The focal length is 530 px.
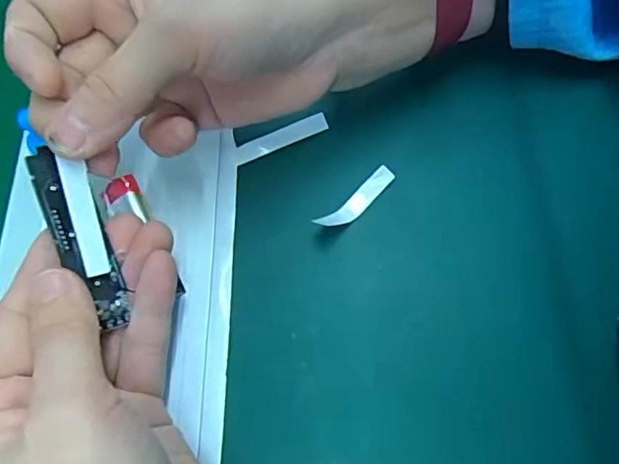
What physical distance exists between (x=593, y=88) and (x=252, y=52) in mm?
181

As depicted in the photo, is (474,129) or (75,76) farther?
(474,129)

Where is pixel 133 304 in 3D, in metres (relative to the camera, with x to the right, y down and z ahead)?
(-0.061, 0.025, 0.186)

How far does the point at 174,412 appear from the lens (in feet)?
0.65

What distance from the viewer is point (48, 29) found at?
19.0 cm

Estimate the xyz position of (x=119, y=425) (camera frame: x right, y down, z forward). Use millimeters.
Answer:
(-50, 51, 143)

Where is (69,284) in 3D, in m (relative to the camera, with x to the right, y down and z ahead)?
(-0.077, 0.017, 0.173)

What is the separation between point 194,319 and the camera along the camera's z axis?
0.701ft

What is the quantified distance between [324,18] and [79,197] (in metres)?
0.10

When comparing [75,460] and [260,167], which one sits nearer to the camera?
[75,460]

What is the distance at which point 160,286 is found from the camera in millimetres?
189

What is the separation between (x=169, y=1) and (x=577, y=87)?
7.98 inches

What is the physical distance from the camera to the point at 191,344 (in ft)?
0.69

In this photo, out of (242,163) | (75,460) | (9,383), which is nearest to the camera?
(75,460)

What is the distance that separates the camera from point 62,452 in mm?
133

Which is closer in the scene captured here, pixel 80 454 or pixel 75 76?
pixel 80 454

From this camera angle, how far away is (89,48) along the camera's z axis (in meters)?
0.20

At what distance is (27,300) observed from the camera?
174mm

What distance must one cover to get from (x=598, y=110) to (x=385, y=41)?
0.12m

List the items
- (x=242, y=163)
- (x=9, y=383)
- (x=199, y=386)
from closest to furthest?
(x=9, y=383), (x=199, y=386), (x=242, y=163)

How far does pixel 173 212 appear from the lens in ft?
0.76

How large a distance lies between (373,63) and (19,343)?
16.0 centimetres

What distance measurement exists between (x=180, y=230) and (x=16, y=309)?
0.237 feet
